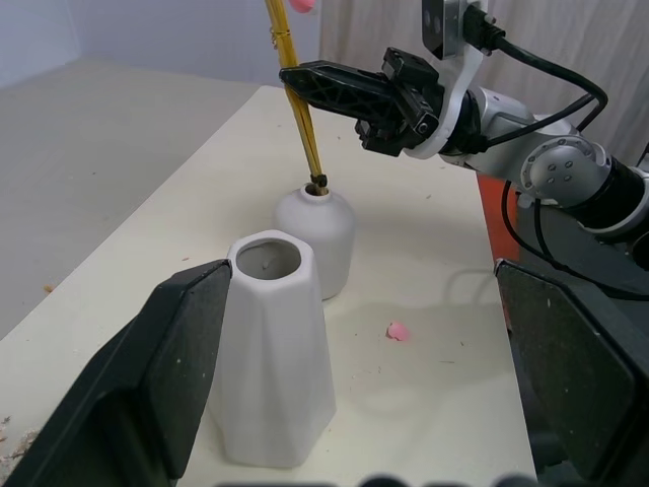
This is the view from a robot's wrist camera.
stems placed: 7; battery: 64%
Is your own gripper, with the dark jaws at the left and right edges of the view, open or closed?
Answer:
Open
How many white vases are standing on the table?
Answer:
Two
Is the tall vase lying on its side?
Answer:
No
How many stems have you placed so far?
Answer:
7 stems
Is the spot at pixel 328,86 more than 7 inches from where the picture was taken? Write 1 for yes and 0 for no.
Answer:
1
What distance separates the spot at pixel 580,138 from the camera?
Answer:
The spot at pixel 580,138 appears at a camera distance of 10.8 inches.
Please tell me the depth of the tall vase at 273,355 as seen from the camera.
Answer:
Measured from the camera, the tall vase at 273,355 is 7.4 inches away.
